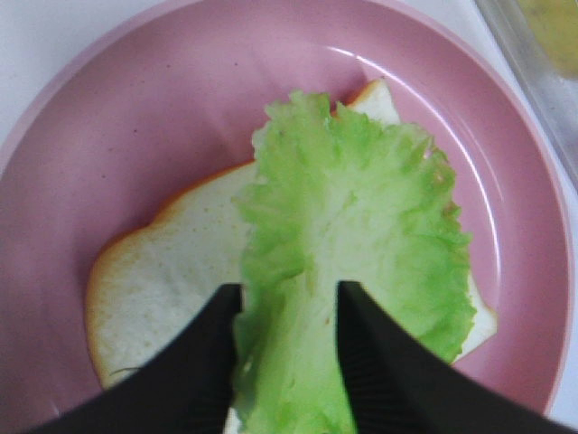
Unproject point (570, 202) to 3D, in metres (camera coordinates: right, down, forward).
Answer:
(0.139, 0.003, 0.222)

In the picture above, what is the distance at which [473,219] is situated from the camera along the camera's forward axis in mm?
195

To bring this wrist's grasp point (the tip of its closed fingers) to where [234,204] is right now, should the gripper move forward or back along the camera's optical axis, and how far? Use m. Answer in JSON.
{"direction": "forward", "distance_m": 0.022}

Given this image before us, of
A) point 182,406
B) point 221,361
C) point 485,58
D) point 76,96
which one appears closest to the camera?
point 182,406

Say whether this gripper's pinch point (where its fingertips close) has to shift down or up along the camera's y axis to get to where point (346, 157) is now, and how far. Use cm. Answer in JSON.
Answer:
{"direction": "up", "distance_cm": 4.4}

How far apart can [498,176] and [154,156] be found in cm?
13.9

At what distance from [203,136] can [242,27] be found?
0.130 feet

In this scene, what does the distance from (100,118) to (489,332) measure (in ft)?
0.531

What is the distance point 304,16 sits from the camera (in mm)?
157

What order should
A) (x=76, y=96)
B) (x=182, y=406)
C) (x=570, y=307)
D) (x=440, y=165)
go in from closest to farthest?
(x=182, y=406) < (x=76, y=96) < (x=440, y=165) < (x=570, y=307)

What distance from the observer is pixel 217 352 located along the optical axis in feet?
0.283

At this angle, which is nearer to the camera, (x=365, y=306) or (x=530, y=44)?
(x=365, y=306)

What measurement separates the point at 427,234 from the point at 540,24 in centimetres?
10.6

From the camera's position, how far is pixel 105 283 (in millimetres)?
135

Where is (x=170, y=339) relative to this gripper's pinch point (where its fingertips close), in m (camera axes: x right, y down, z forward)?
(-0.036, 0.012, 0.018)

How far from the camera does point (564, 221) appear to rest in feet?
0.591

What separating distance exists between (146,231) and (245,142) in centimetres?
5.0

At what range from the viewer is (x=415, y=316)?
15.4cm

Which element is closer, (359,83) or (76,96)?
(76,96)

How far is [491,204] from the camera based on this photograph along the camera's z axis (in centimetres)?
19.4

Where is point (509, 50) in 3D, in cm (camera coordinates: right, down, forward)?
(10.2, -6.8, 20.7)

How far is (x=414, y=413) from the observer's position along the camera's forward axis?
6.3 centimetres

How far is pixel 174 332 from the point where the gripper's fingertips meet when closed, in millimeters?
41

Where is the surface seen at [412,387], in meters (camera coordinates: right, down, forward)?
(0.020, 0.030, 0.071)

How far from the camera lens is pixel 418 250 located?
0.509ft

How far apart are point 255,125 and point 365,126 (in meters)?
0.042

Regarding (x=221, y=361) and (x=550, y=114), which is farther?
(x=550, y=114)
